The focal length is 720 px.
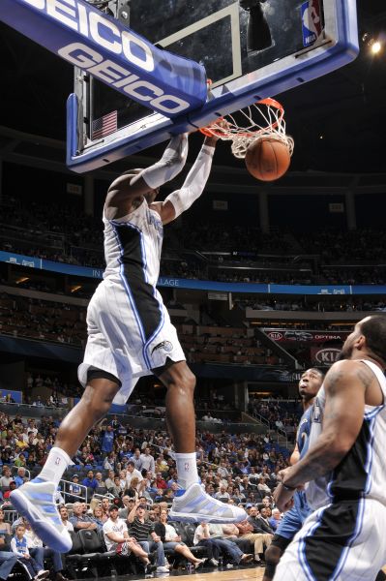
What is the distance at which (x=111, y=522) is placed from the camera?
1001 centimetres

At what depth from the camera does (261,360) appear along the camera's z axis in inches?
1118

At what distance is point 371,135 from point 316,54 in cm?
2724

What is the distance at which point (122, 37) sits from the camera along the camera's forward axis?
3725 millimetres

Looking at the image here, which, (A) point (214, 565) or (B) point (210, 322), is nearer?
(A) point (214, 565)

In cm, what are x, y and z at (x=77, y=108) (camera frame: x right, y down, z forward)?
(-73, -116, 461)

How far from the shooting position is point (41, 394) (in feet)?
81.0

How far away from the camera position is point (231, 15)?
4.12m

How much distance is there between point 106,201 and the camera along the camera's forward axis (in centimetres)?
401

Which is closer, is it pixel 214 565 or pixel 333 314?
pixel 214 565

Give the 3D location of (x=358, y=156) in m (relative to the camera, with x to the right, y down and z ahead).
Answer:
(7.18, -5.81, 31.36)

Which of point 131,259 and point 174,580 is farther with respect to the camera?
point 174,580

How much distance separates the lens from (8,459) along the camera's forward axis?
13656 mm

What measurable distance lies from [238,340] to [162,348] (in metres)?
25.6

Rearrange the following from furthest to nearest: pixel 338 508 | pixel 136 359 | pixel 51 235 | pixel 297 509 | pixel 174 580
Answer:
pixel 51 235 → pixel 174 580 → pixel 297 509 → pixel 136 359 → pixel 338 508

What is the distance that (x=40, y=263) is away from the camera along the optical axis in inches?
1002

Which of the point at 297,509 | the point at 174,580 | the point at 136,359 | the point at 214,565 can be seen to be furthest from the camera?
the point at 214,565

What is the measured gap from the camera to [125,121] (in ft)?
14.3

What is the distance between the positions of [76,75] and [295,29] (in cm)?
161

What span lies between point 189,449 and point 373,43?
20.5m

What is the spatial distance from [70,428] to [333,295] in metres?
29.1

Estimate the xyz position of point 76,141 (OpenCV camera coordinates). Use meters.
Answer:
(-0.73, -0.93, 4.54)

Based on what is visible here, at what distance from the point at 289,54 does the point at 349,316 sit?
27617 mm
